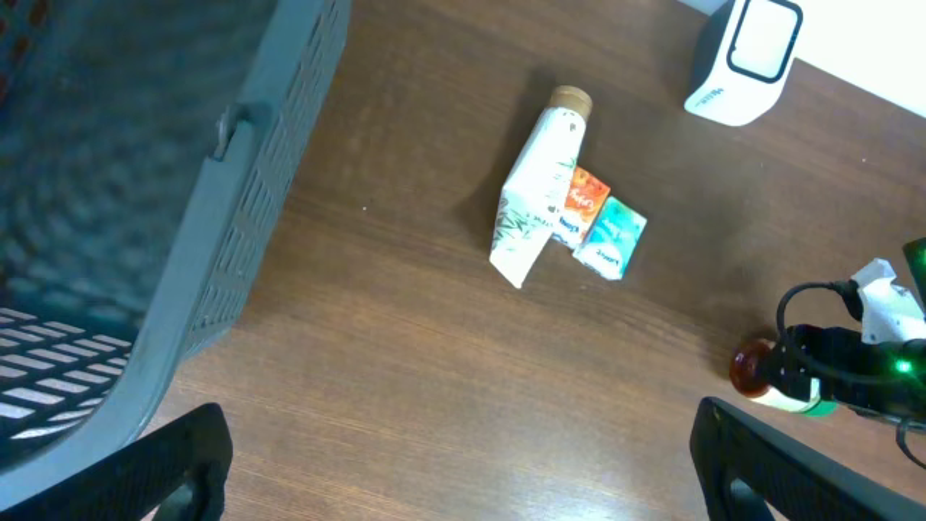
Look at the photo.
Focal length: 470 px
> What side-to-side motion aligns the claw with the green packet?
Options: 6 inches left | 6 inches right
6 inches right
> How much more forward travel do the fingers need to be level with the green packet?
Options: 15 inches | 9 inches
15 inches
